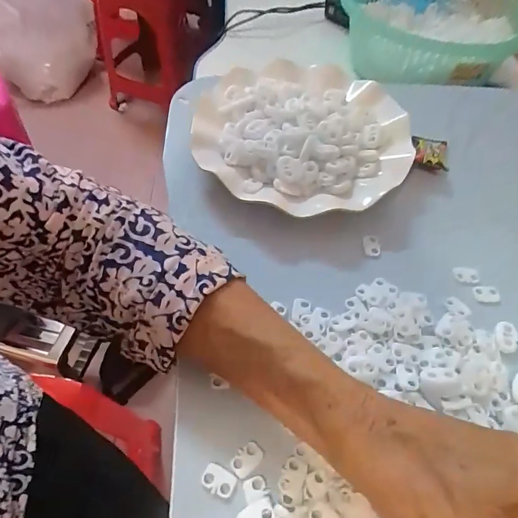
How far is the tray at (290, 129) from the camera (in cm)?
35.6
